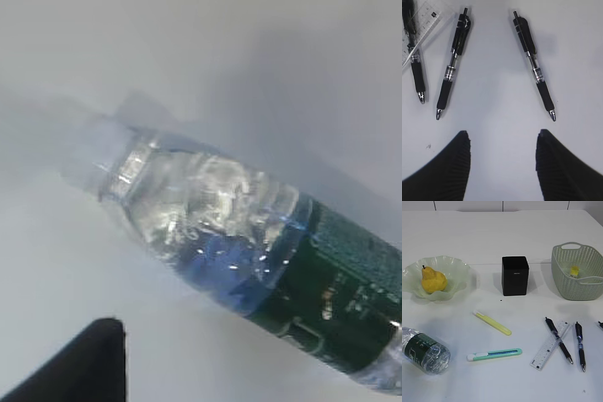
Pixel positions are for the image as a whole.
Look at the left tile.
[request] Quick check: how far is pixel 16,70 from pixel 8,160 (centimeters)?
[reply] About 4.1 centimeters, straight-line.
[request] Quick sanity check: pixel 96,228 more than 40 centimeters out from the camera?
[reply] No.
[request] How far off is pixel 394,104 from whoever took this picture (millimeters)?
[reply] Looks like 302 millimeters.
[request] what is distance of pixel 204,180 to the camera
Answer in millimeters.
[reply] That's 247 millimeters.
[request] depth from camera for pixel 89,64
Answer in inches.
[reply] The depth is 11.3 inches.
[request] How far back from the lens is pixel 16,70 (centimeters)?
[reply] Somewhere near 28.4 centimeters.
